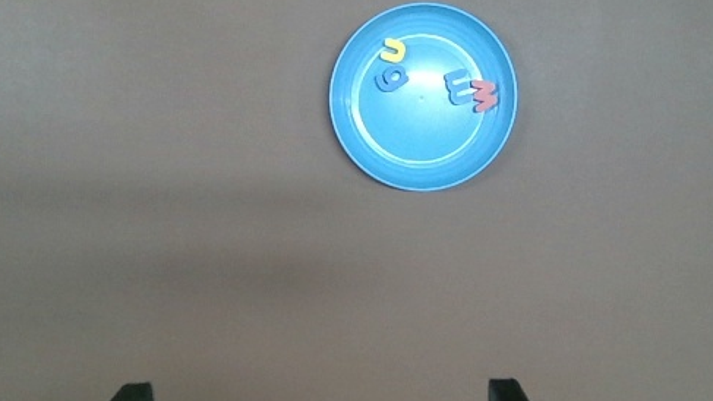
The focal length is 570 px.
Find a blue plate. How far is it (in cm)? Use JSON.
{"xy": [425, 154], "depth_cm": 62.4}
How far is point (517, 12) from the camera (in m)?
0.608
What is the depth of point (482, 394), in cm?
65.8
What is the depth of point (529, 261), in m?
0.639
